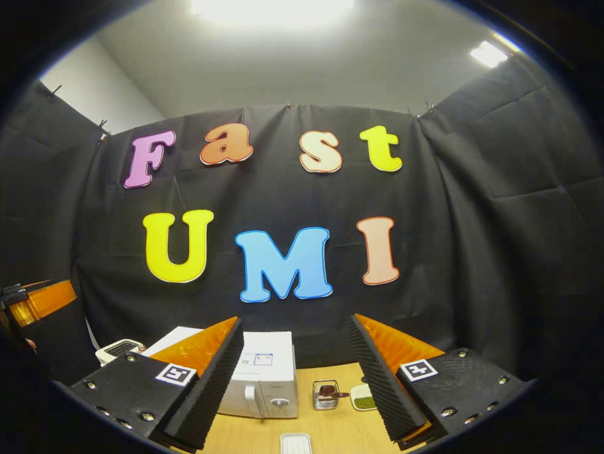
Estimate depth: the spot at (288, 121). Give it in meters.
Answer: Maybe 0.85 m.
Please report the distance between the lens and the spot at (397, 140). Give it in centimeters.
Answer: It's 89 cm away.
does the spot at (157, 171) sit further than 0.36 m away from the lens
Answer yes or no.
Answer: yes
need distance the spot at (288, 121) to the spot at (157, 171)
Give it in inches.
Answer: About 25 in, straight-line.
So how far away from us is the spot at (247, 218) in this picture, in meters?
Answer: 0.76 m.
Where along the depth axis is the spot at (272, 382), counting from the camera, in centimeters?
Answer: Estimated at 34 cm.
